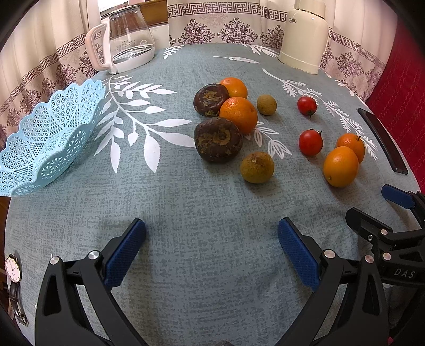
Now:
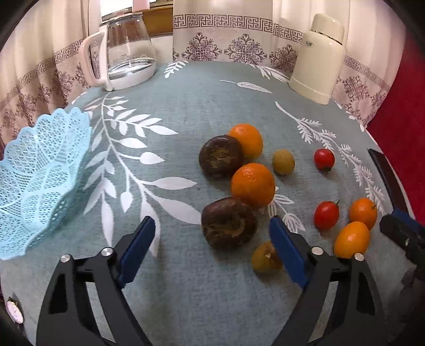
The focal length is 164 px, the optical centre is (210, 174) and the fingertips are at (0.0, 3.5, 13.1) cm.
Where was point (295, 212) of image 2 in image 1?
[280, 140]
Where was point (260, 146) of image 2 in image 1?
[245, 92]
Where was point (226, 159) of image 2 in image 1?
[215, 98]
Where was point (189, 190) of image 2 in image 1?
[185, 126]
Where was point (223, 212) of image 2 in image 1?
[211, 125]
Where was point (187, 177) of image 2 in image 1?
[184, 118]
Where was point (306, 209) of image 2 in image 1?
[291, 139]
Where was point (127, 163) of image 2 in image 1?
[133, 115]
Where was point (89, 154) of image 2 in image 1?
[100, 116]
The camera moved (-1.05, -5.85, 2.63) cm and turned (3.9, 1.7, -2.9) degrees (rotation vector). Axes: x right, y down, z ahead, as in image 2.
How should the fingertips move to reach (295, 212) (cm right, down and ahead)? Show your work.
Same point in image 1: (280, 140)
Lens distortion: too large to triangulate
Depth by eye ≈ 14.0 cm
Right of the camera ≈ 8.2 cm
Down from the camera ≈ 3.7 cm
Offset = (right, down, depth) − fingertips = (8.2, 3.7, 14.0) − (0.0, 3.5, 13.1) = (8.2, 0.2, 0.9) cm
Between the fingers? no
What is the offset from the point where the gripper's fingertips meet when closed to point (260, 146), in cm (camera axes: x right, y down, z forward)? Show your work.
Same point in image 1: (245, 92)
Lens distortion: too large to triangulate
Depth by eye ≈ 16.7 cm
Right of the camera ≈ 5.3 cm
Down from the camera ≈ -3.0 cm
Offset = (right, down, depth) − fingertips = (5.3, -3.0, 16.7) − (0.0, 3.5, 13.1) = (5.3, -6.5, 3.6) cm
Between the fingers? no
